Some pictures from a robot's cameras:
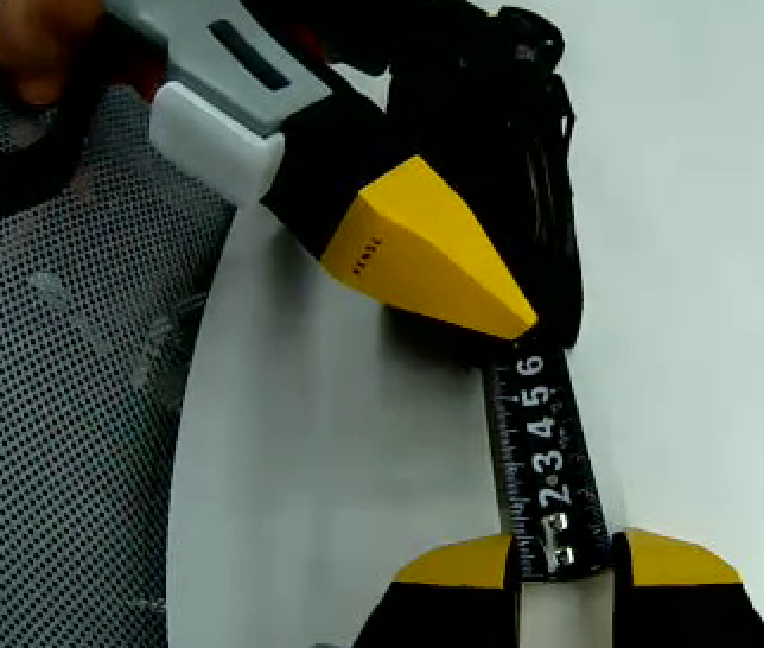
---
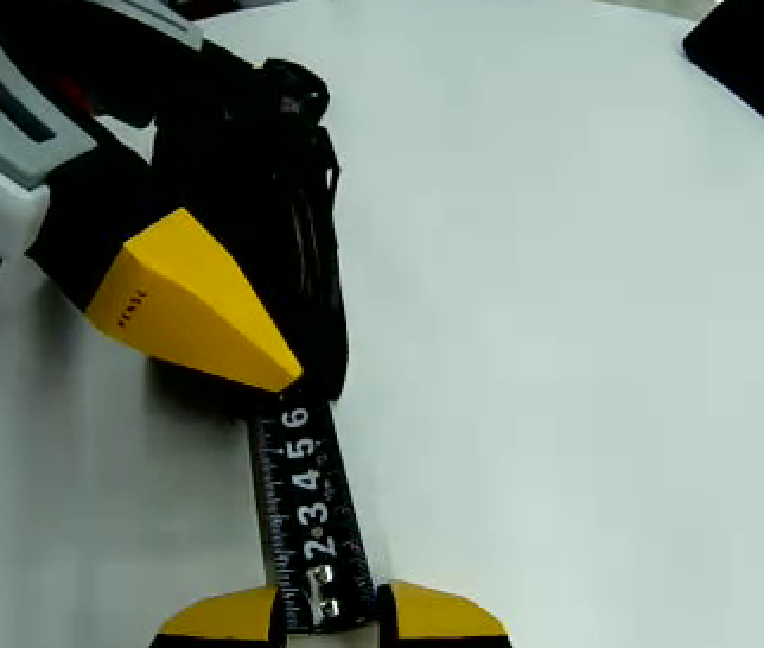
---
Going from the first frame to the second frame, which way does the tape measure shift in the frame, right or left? left
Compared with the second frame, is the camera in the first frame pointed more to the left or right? left
